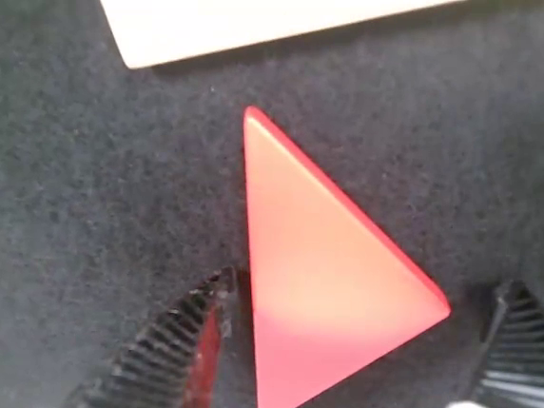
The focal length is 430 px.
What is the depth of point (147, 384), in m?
0.084
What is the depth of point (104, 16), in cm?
9.3
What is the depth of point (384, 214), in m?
0.109
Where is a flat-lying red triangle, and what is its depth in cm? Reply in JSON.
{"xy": [340, 297], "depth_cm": 11.5}
